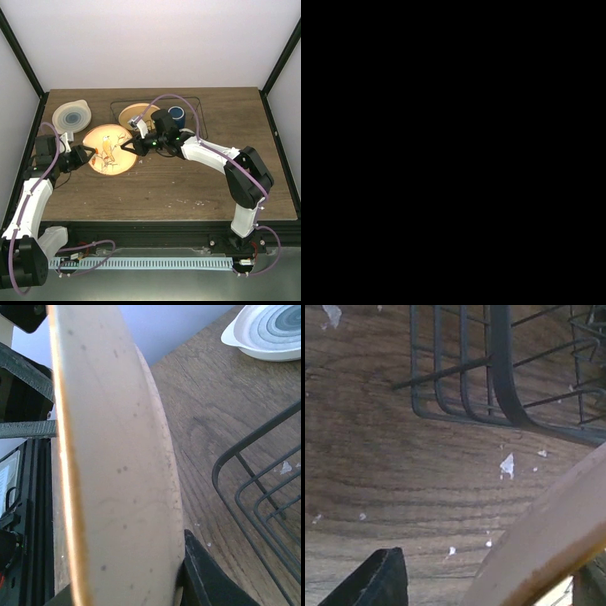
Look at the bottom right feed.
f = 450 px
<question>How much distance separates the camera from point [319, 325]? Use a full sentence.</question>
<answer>The distance between the camera and point [319, 325] comes out to 24.9 cm.</answer>
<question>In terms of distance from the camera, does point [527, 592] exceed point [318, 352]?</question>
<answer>No</answer>
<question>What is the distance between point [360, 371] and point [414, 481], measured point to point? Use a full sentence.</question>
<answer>The distance separating point [360, 371] and point [414, 481] is roughly 7.4 cm.</answer>
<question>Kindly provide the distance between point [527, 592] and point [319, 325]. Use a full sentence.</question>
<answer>As the crow flies, point [527, 592] to point [319, 325] is 21.6 cm.</answer>
